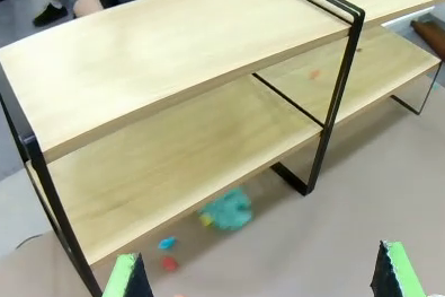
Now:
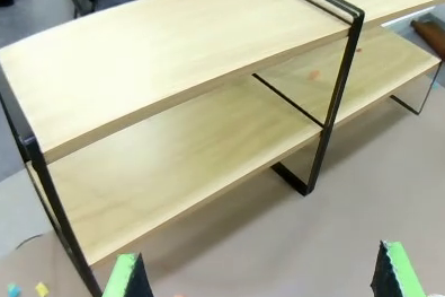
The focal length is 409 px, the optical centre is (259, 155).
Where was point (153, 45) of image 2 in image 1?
[153, 45]
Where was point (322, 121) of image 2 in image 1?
[323, 121]
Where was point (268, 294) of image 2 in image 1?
[268, 294]
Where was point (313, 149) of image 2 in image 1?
[313, 149]
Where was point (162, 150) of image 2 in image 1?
[162, 150]
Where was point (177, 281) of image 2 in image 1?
[177, 281]
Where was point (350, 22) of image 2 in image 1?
[351, 21]
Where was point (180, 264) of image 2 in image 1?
[180, 264]
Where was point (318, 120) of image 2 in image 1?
[318, 120]
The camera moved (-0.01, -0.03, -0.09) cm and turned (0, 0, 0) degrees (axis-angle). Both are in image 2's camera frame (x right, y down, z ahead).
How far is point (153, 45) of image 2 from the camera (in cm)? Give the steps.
Same point in image 1: (153, 45)
Lens distortion: too large to triangulate
Depth by eye ≈ 41.7 cm
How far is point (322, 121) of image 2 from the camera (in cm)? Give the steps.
Same point in image 1: (323, 121)
Lens distortion: small
With the camera's turn undone = (323, 121) rotated by (0, 0, 0) degrees = (323, 121)
Shift in x = 323 − 322 = 1 px, too small to triangulate
Depth by eye ≈ 63.9 cm
